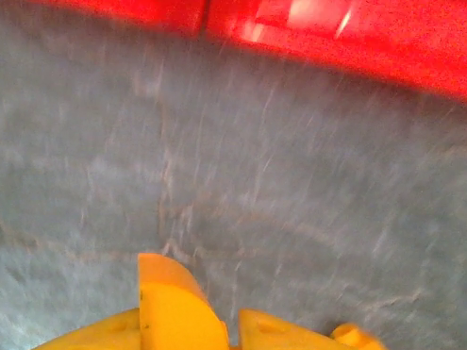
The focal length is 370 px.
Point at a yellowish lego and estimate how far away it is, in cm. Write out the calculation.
Pixel: (173, 315)
Opposite edges: (141, 338), (228, 333)
Apparent size = sqrt((228 - 141)^2 + (338 - 333)^2) = 87 px
Actual size: about 1.9 cm
Depth = focal length * actual size / apparent size = 370 * 1.9 / 87 = 8.1 cm
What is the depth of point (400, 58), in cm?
12.4
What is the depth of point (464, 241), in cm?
15.6
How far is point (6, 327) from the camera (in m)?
0.15
